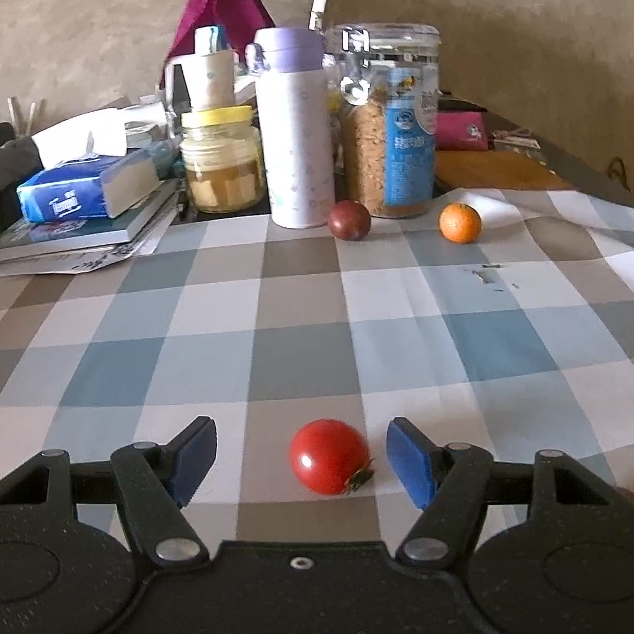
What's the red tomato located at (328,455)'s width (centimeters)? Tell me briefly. The red tomato located at (328,455) is roughly 3.4 cm across.
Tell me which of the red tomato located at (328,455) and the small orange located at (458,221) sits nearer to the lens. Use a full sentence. From the camera's viewpoint, the closer of the red tomato located at (328,455) and the small orange located at (458,221) is the red tomato.
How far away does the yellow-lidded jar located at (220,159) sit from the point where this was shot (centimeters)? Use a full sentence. The yellow-lidded jar located at (220,159) sits 40.4 cm from the camera.
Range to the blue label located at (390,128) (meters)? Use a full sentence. Relative to the camera, the blue label located at (390,128) sits at a depth of 0.338 m.
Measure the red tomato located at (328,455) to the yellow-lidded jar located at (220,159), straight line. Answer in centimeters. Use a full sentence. The straight-line distance between the red tomato located at (328,455) and the yellow-lidded jar located at (220,159) is 33.8 cm.
